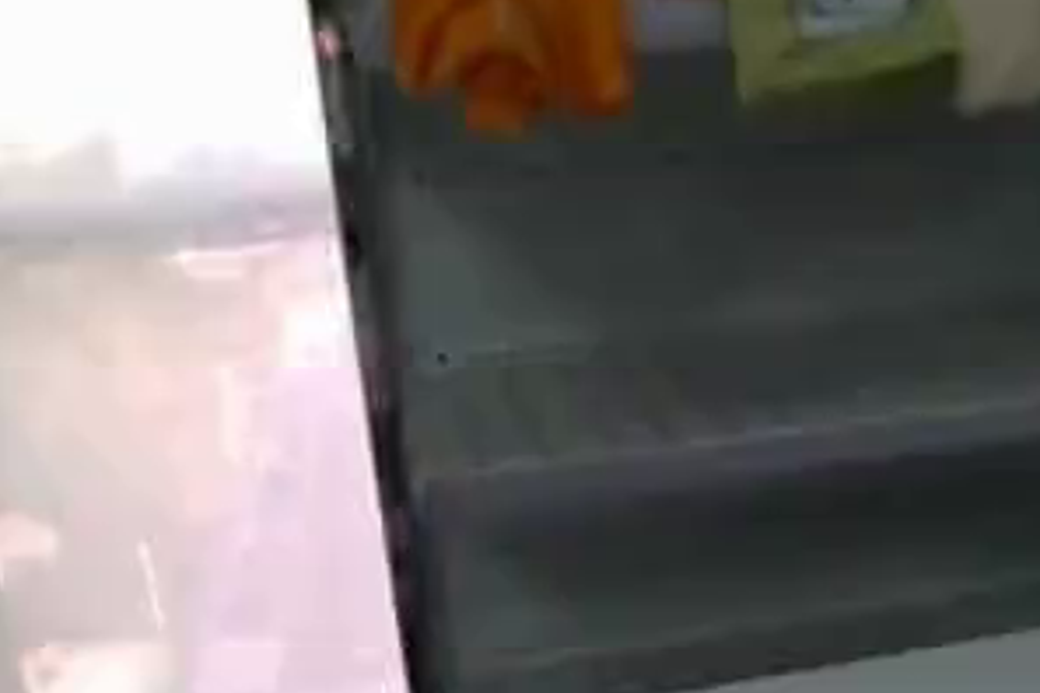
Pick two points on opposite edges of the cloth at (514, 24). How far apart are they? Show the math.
Actual span ≈ 17.9 cm
Endpoints: (392, 33), (626, 16)
Span in pixels = √((626 - 392)² + (33 - 16)²) = 235 px
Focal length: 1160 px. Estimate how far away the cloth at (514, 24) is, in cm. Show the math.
Distance = focal length × actual span / span in pixels = 1160 × 17.9 / 235 = 88.4 cm
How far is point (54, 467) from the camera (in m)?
1.496
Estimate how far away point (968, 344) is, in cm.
127.9
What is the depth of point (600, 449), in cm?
102.3
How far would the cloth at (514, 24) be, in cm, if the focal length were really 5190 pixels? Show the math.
Distance = focal length × actual span / span in pixels = 5190 × 17.9 / 235 = 395.3 cm
